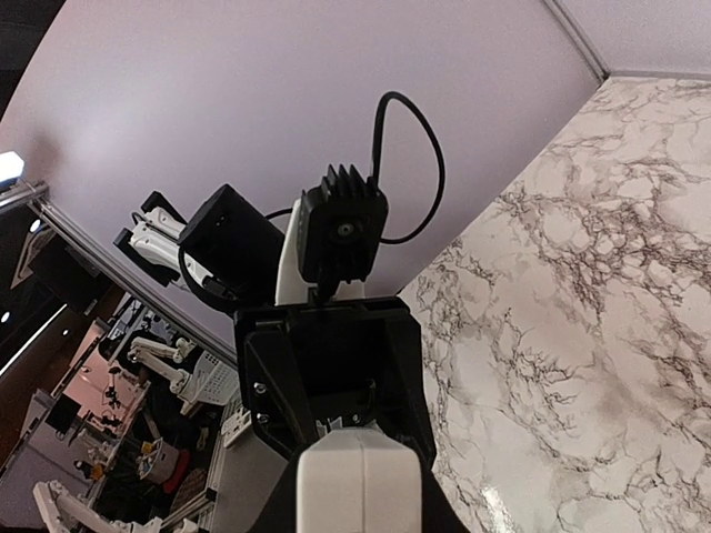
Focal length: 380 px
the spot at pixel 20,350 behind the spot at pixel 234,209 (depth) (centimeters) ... 301.3
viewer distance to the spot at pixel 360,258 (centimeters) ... 18.5
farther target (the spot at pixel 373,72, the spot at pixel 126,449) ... spot at pixel 126,449
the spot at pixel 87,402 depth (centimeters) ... 291.2
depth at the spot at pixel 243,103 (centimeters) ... 63.3
